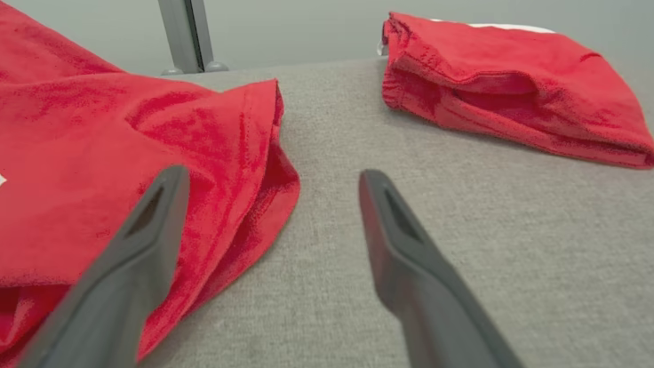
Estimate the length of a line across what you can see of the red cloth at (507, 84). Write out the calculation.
True size ≈ 14.0 cm
Edge pixels: (387, 62), (641, 109)
Size in the image = sqrt((641 - 387)^2 + (109 - 62)^2) = 258 px
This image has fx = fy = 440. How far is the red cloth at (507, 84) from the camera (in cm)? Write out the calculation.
Depth = focal length * true size / size in the image = 440 * 14.0 / 258 = 23.9 cm
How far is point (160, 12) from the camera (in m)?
0.629
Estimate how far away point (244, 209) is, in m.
0.193
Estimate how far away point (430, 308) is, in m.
0.072
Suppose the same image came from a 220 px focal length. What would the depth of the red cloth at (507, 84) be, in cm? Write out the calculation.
Depth = focal length * true size / size in the image = 220 * 14.0 / 258 = 11.9 cm
